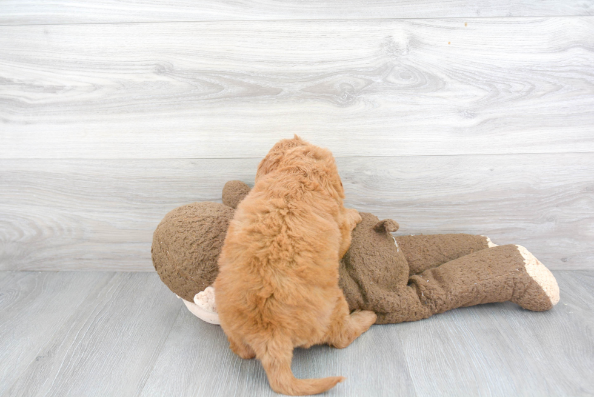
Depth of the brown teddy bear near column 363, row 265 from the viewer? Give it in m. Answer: It's roughly 0.782 m from the lens.
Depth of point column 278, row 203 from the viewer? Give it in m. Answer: It's roughly 0.668 m from the lens.
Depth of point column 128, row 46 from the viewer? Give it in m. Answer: It's roughly 0.864 m from the lens.
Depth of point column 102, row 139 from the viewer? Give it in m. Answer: It's roughly 0.904 m from the lens.
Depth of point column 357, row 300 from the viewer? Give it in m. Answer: It's roughly 0.777 m from the lens.
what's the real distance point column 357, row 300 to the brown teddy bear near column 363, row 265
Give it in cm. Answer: That's roughly 5.3 cm.
